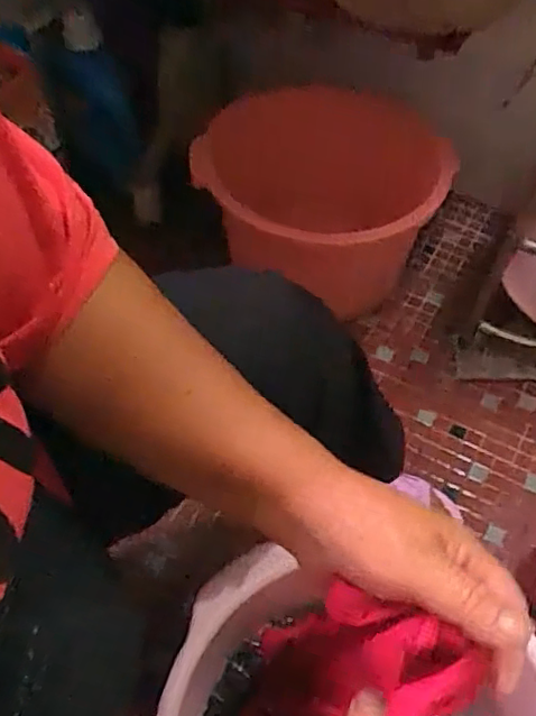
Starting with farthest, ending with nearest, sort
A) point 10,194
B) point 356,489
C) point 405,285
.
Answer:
point 405,285, point 356,489, point 10,194

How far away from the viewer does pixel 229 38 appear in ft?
3.709

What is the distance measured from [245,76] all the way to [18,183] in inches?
35.46

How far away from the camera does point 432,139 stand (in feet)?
3.446

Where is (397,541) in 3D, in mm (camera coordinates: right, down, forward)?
(63, 89, 319)

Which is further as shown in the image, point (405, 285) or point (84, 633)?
point (405, 285)

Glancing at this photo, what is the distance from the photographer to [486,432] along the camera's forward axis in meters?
0.954

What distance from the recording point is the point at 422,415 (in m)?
0.959

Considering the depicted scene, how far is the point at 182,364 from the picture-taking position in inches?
14.29

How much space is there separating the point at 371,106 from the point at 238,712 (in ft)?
2.879

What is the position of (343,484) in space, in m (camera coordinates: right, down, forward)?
(0.039, 0.065, 0.338)

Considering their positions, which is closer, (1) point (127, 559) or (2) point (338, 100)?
(1) point (127, 559)

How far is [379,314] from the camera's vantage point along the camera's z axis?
107.4 cm

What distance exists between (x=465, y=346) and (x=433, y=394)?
0.102 metres

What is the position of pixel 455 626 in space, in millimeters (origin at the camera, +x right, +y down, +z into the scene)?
(88, 127, 307)

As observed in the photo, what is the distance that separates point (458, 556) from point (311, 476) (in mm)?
82

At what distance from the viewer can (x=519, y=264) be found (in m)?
1.007

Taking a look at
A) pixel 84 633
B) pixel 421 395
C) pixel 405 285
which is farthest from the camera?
pixel 405 285

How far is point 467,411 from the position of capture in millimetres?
973

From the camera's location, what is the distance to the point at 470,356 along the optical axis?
1.030 m

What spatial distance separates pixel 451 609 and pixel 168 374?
0.186m

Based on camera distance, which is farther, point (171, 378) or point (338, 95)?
point (338, 95)

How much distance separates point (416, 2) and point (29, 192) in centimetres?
59.3
